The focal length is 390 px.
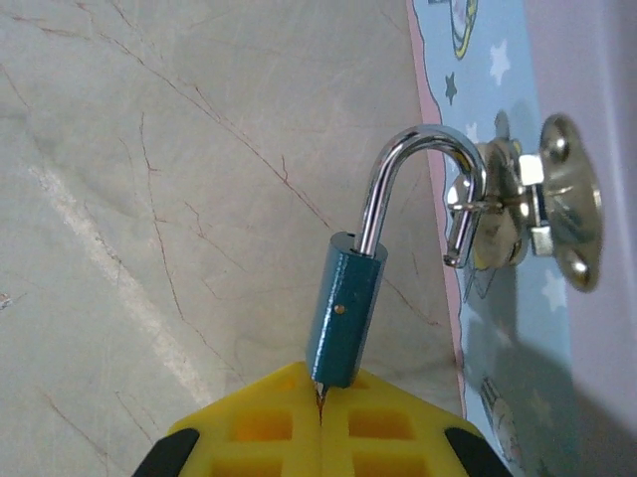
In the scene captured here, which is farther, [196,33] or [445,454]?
[196,33]

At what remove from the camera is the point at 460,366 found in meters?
0.12

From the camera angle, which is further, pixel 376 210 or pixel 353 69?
pixel 353 69

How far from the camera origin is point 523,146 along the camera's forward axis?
6.4cm

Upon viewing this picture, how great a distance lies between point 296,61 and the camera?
11.0 cm

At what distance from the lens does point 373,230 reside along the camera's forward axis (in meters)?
0.07

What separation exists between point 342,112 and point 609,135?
0.07m

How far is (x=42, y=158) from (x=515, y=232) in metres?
0.12

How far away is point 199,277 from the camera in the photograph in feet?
0.38

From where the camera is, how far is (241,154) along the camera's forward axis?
0.369 feet

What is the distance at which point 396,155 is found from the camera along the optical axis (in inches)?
2.83

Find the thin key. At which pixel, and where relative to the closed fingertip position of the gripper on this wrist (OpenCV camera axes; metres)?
(319,395), offset (0.000, -0.005, -0.016)

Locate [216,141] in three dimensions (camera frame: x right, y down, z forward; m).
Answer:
(-0.028, -0.028, 0.112)

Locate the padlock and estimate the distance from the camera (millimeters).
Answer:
(342, 309), 72 millimeters

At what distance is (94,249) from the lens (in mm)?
115

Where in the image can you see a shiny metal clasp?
[557,199]

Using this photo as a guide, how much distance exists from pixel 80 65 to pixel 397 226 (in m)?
0.10

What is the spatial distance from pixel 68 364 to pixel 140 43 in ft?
0.32

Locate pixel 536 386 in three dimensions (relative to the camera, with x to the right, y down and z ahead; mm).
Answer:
(41, 27, 70)
